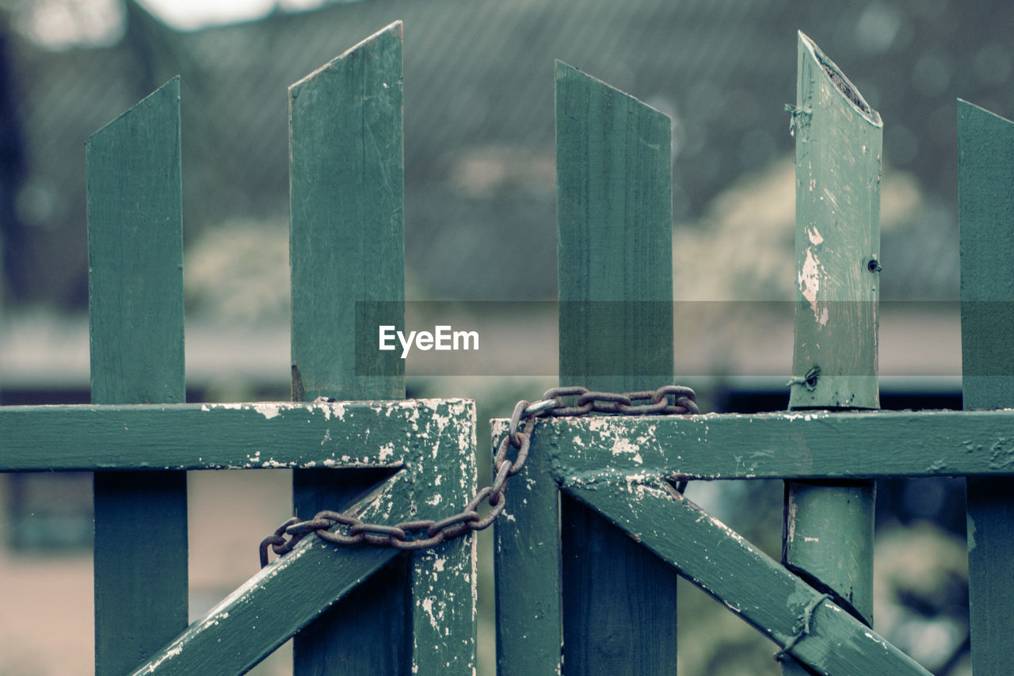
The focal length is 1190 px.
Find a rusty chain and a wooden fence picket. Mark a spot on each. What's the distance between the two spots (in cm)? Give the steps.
Rusty chain: pixel (500, 479), depth ≈ 88.2 cm
Wooden fence picket: pixel (329, 297), depth ≈ 94.7 cm
Offset across the image ≈ 19.4 cm
Depth offset = 94.7 - 88.2 = 6.5 cm
Straight-line distance = √(offset across the image² + depth offset²) = √(19.4² + 6.5²) = 20.5 cm
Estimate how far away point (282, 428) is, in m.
0.900
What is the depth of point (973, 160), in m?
0.972
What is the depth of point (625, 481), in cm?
92.0
